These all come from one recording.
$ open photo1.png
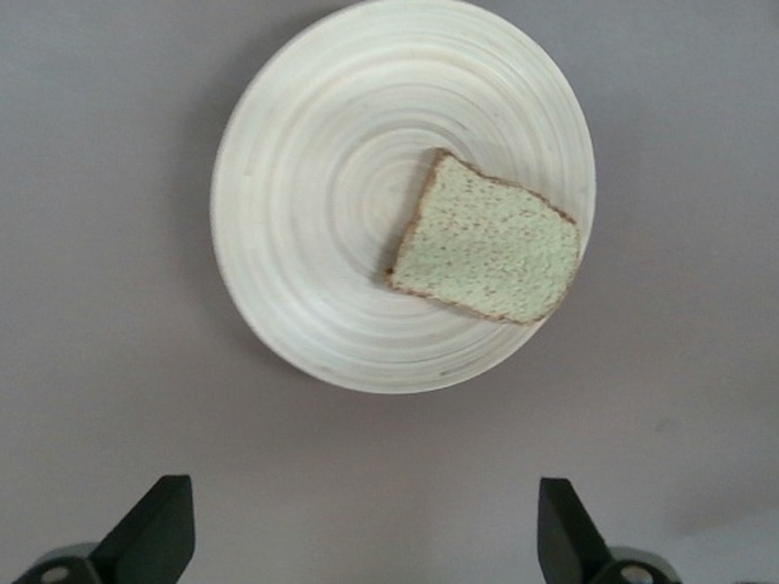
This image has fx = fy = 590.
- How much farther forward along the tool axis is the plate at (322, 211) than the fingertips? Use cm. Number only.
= 29.4
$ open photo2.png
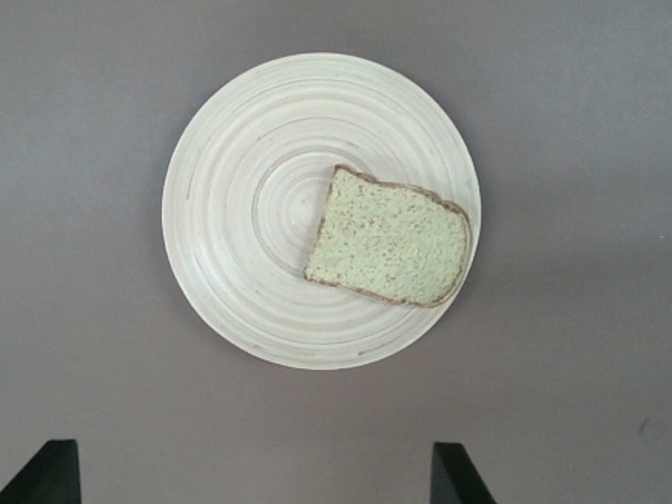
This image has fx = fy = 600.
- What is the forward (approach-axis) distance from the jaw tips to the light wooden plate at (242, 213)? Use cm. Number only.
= 44.0
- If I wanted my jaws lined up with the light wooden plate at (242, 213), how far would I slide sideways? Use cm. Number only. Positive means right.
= -4.1
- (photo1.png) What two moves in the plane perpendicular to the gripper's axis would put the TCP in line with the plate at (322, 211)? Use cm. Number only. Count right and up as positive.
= (-5.1, +9.8)
